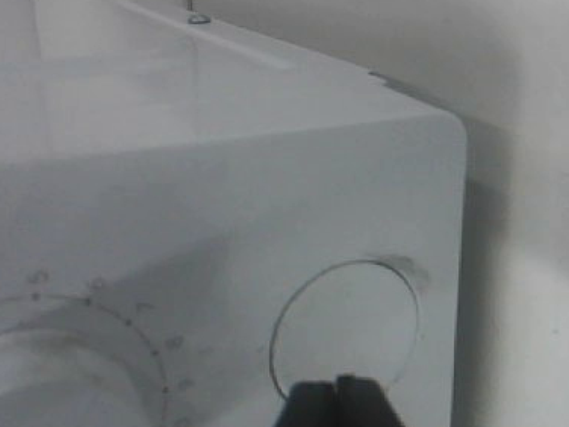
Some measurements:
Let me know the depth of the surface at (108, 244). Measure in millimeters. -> The distance from the camera to the surface at (108, 244) is 124 mm.
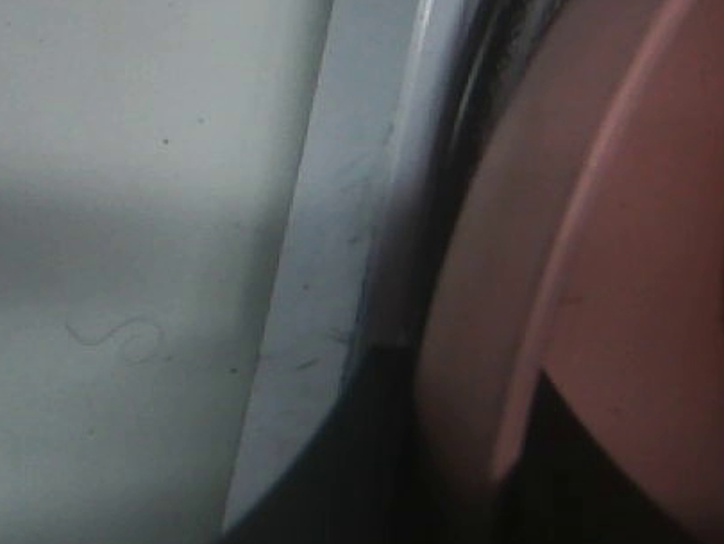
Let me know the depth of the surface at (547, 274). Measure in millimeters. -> The distance from the camera to the surface at (547, 274) is 86 mm.
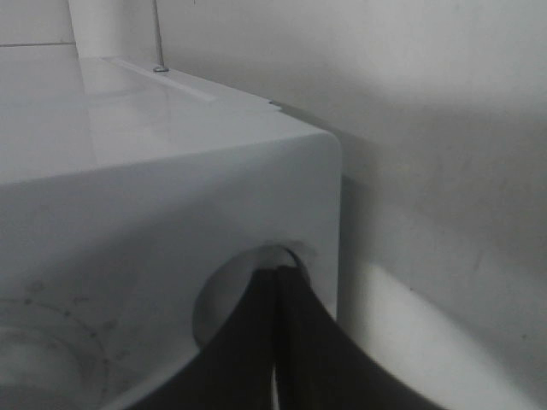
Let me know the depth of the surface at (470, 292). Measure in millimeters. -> The distance from the camera to the surface at (470, 292) is 102 mm.
